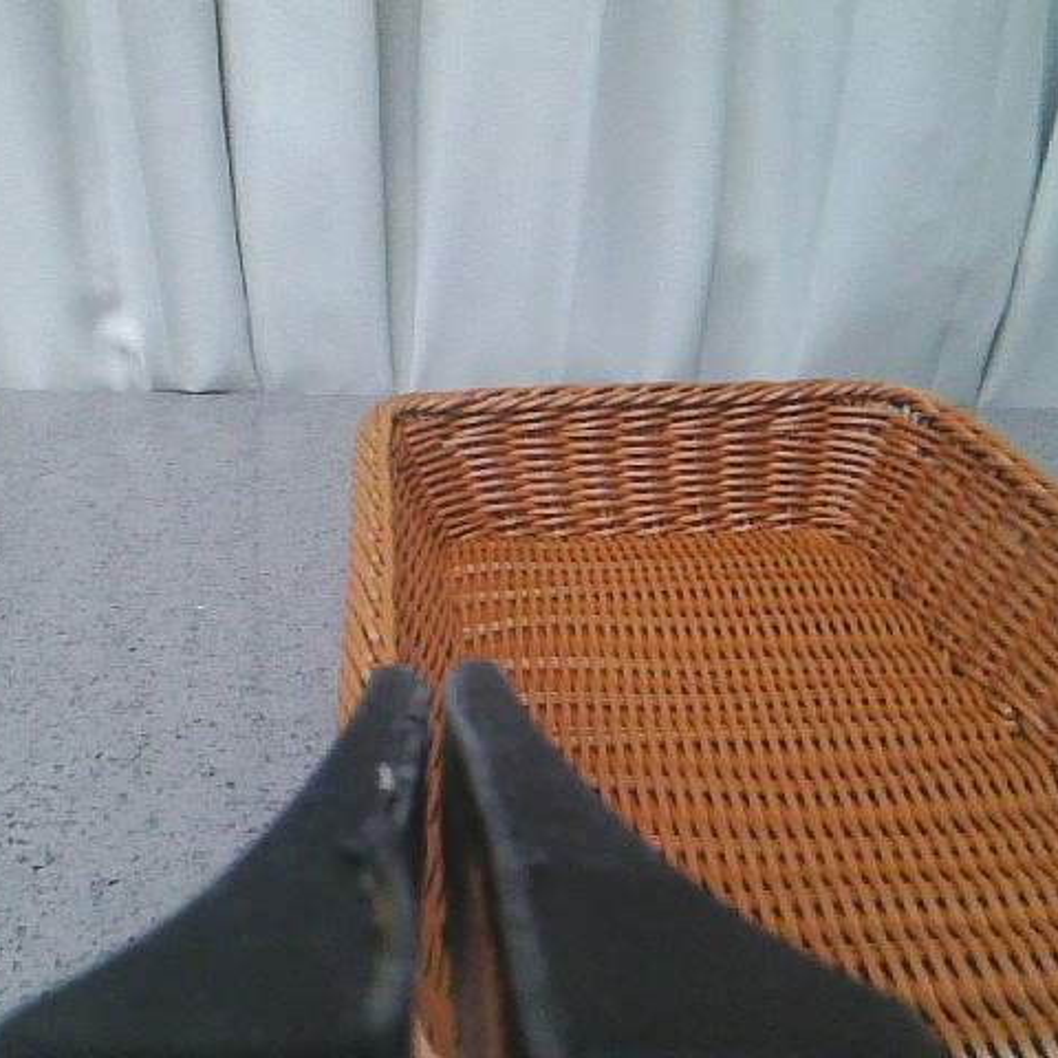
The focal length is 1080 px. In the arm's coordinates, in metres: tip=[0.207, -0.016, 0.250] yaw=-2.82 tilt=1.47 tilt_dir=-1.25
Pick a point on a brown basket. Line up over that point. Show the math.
Brown basket: at (821, 633)
Where the gripper would land: below the picture
Gap right in the picture: about 0.153 m
Gap up in the picture: about 0.240 m
Picture right, in the arm's axes = (cos(yaw), sin(yaw)) = (cos(-2.82), sin(-2.82)) = (-0.949, -0.316)
Picture up, in the arm's axes = (-sin(yaw), cos(yaw)) = (0.316, -0.949)
Move = gap right * picture right + gap up * picture up = 0.153 * (-0.949, -0.316) + 0.240 * (0.316, -0.949) = (-0.069, -0.276) m
Goal = tip + move = (0.207, -0.016) + (-0.069, -0.276) = (0.138, -0.292) m
Length of the move = sqrt((-0.069)^2 + (-0.276)^2) = 0.284 m
Already lined up (within 0.02 m)? 0.284 >= 0.02, so no
